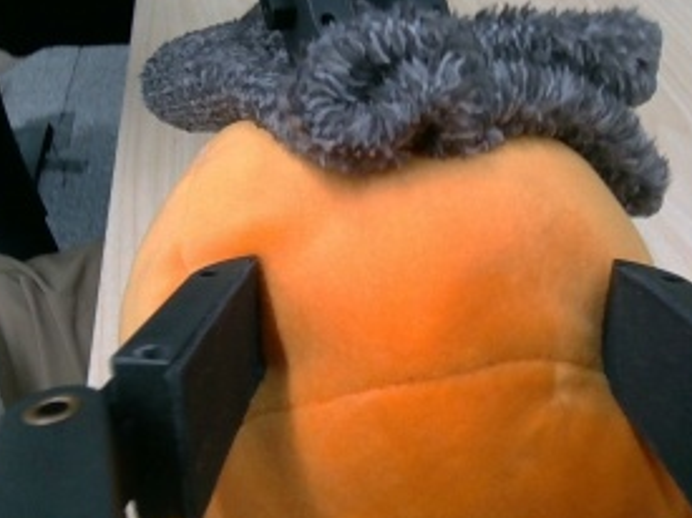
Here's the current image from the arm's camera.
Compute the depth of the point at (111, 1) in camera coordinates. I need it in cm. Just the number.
119.9
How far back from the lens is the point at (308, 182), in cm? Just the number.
10.5
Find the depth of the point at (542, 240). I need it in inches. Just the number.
3.4
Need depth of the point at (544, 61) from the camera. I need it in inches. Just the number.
4.2
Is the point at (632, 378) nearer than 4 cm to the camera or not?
No.
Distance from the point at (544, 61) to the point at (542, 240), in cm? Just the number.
4.3
